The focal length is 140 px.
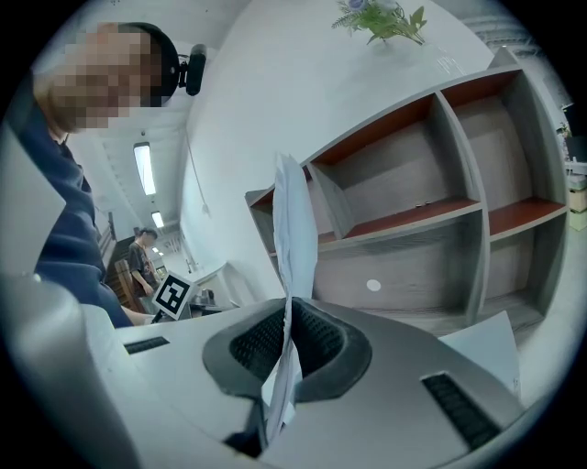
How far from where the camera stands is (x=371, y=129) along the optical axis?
22.7cm

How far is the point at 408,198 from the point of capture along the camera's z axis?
296mm

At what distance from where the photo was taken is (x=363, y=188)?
36.6 centimetres

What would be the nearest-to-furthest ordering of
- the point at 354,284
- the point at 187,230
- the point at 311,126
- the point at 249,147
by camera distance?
the point at 311,126, the point at 354,284, the point at 249,147, the point at 187,230

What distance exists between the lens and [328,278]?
55.3cm

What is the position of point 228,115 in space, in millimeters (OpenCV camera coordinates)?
(-394, -710, 645)

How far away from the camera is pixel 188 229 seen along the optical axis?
2.52 meters

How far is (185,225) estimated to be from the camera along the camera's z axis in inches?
103.89

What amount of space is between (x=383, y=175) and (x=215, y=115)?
1.15m

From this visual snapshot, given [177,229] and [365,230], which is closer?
[365,230]

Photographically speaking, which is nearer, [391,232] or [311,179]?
[391,232]

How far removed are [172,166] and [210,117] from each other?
5.429 feet

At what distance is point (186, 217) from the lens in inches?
89.30

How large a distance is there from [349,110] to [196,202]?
1816 millimetres

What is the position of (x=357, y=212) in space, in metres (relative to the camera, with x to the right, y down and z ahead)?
(0.195, -0.060, 0.401)

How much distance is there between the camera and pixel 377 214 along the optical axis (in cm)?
36.5

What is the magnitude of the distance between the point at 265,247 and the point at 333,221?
0.31 m
